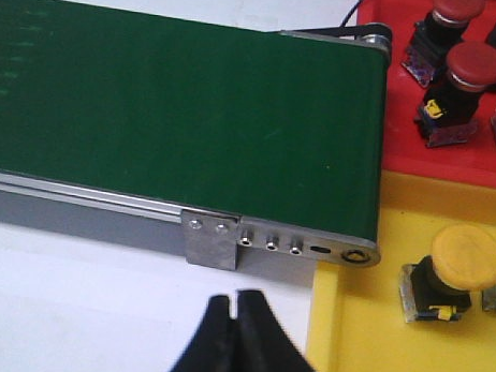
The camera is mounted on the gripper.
[request] how far r the fingers from the metal bracket @ (209, 234)
A. 8in B. 12in
[reply] A. 8in
[request] to reach the yellow button @ (467, 256) do the jaws go right?
A. No B. Yes
[reply] B. Yes
[request] How far must I push the gripper forward so the fingertips line up with the yellow button @ (467, 256)?
A. 3in B. 6in
[reply] B. 6in
